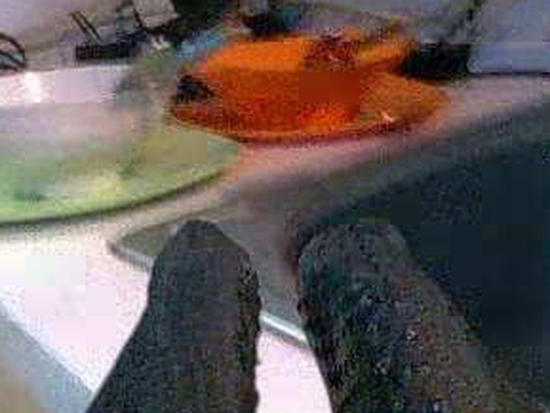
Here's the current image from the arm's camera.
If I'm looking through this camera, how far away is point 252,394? 7.4 cm
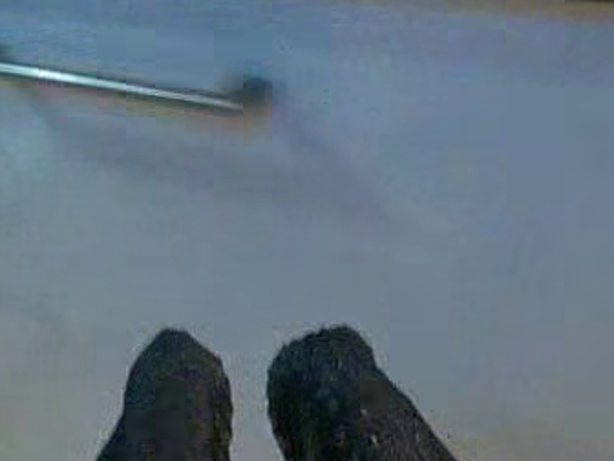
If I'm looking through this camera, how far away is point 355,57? 31.0 cm
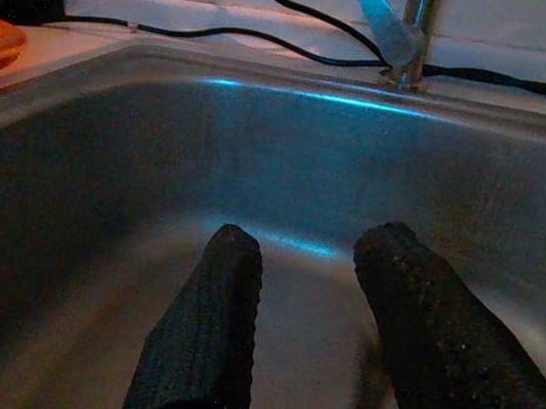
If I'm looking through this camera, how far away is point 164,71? 36.0 cm
